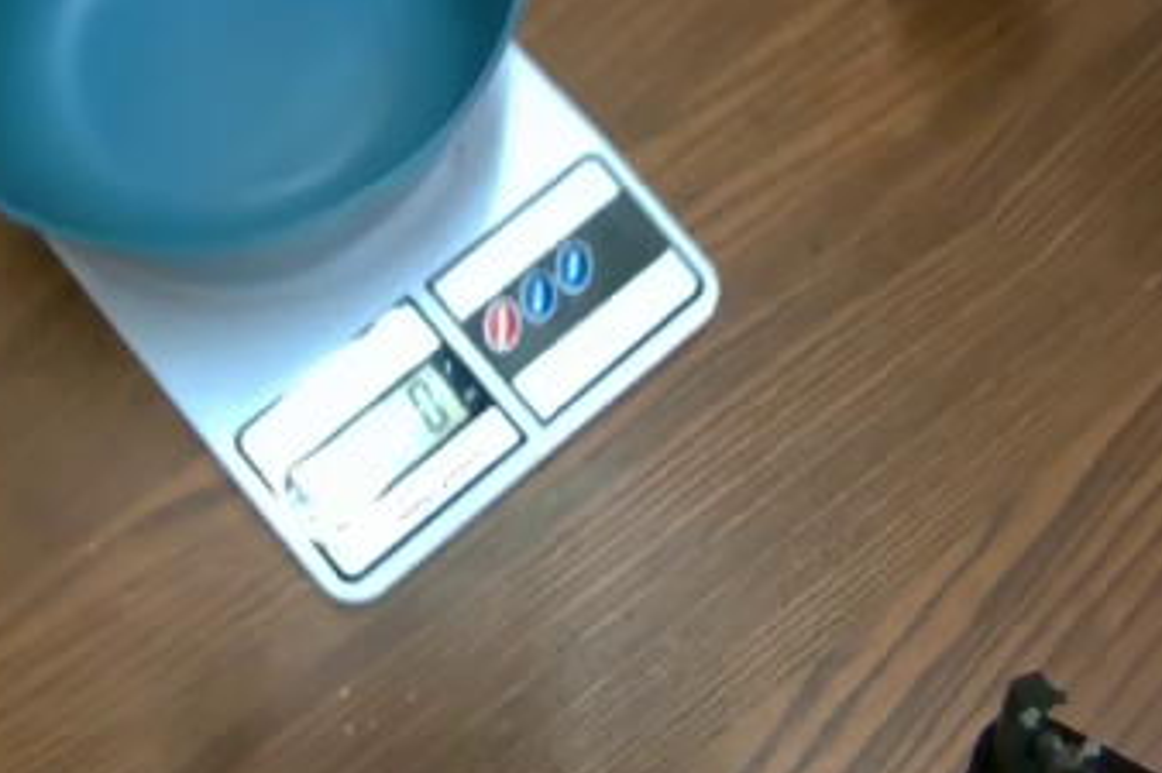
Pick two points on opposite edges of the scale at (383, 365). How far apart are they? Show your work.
Real size: about 15.4 cm
Edges: (199, 432), (589, 121)
Size in pixels = sqrt((589 - 199)^2 + (432 - 121)^2) = 499 px
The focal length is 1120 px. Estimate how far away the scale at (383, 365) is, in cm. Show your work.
Distance = focal length * real size / size in pixels = 1120 * 15.4 / 499 = 34.6 cm
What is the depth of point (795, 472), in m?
0.347
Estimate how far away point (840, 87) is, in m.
0.378
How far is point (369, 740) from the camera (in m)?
0.330
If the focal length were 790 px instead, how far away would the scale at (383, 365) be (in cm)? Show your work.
Distance = focal length * real size / size in pixels = 790 * 15.4 / 499 = 24.4 cm
